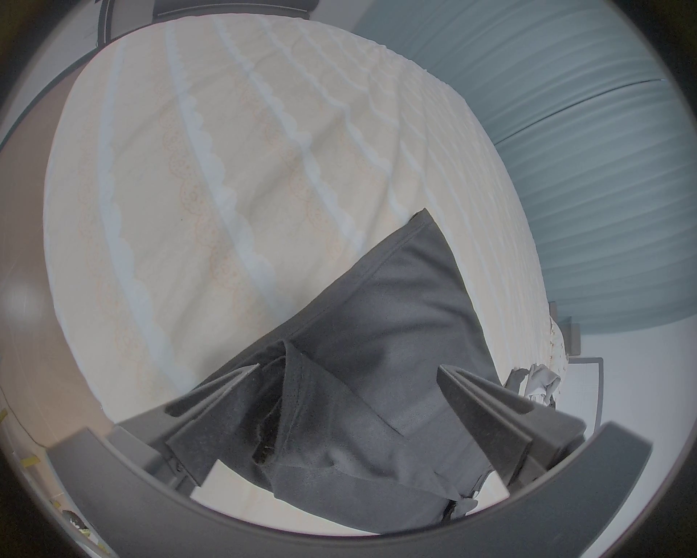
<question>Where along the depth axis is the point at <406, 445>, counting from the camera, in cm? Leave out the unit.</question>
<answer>14.1</answer>
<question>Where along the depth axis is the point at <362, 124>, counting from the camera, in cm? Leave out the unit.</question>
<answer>18.5</answer>
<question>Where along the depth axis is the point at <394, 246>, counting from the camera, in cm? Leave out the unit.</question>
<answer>16.8</answer>
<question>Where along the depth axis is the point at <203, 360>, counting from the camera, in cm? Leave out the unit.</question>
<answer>8.9</answer>
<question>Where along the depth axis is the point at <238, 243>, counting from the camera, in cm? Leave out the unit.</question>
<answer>10.9</answer>
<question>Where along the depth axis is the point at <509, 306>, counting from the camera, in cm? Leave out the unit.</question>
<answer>34.6</answer>
